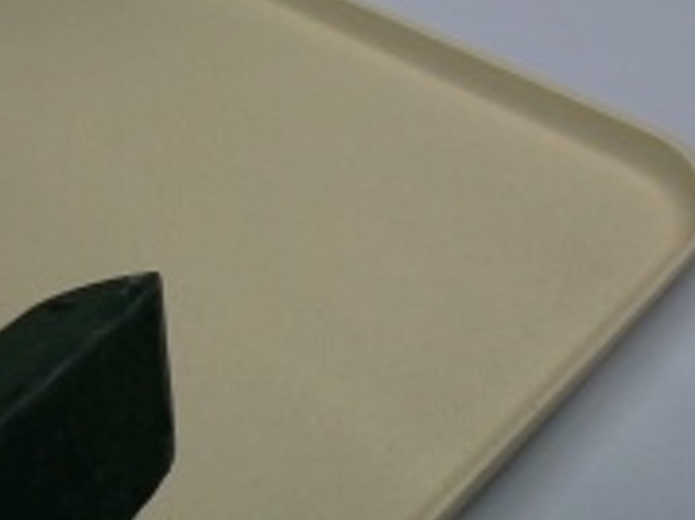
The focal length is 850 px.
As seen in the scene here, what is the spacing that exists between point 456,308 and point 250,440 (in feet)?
0.199

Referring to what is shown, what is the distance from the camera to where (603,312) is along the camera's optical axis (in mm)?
210

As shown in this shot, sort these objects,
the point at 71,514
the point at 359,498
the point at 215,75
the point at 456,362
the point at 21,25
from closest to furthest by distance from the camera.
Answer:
the point at 71,514, the point at 359,498, the point at 456,362, the point at 215,75, the point at 21,25

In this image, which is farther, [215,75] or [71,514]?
[215,75]

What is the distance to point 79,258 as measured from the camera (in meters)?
0.253

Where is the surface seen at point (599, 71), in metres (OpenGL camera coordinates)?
(0.090, 0.067, -0.290)

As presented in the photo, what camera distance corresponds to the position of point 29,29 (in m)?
0.348

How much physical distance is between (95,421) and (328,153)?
19.9 cm

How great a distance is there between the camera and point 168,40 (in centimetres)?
33.0

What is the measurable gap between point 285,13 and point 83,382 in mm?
278

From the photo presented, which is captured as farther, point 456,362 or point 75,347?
point 456,362

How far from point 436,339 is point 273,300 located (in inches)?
1.81

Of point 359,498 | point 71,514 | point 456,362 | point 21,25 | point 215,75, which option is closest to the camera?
point 71,514

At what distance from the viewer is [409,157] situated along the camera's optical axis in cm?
26.4

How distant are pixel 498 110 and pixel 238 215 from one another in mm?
91

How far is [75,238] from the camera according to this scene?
25.9 cm

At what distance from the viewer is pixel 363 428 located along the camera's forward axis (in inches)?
7.80

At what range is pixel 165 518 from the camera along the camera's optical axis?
0.191m

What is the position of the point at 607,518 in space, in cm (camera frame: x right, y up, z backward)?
(5.6, -5.6, -17.6)

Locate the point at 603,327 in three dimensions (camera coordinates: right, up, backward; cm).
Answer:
(6.4, -1.7, -20.3)

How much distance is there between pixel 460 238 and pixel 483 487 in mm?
76

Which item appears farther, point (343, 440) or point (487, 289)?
point (487, 289)

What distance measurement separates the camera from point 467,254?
0.761 ft
